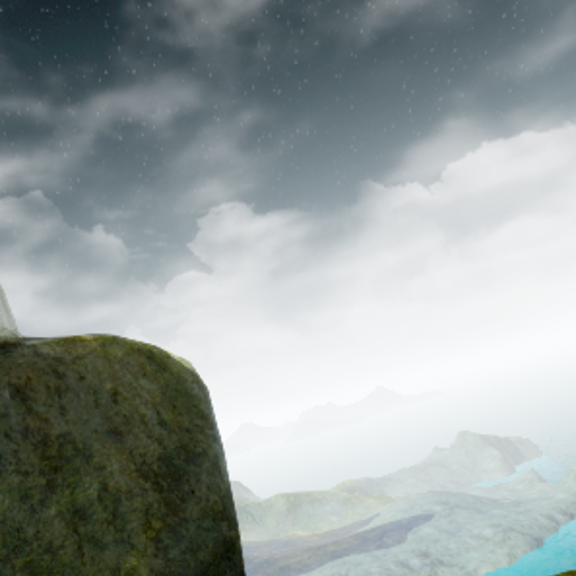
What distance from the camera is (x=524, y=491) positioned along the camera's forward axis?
247 feet

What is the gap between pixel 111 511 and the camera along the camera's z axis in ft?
6.90

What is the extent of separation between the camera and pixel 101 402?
234 cm

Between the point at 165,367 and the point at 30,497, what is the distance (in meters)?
0.96

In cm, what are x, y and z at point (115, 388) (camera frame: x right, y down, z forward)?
(-68, 38, 244)

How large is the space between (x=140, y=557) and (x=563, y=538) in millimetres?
65172

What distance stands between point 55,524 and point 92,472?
24 centimetres

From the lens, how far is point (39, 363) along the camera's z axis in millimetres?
2206

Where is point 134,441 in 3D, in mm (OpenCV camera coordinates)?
(-583, 560, 2360)

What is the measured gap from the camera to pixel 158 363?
2.78m

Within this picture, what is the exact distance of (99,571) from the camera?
195cm

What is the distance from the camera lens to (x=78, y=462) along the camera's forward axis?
2.11m

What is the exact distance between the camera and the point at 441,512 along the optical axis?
6450 cm

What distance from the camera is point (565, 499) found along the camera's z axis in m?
64.9

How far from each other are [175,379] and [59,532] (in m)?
0.95

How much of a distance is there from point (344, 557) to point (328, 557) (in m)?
1.45

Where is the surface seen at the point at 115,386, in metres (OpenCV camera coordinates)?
(-0.68, 0.37, 2.44)

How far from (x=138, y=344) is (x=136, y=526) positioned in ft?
2.84
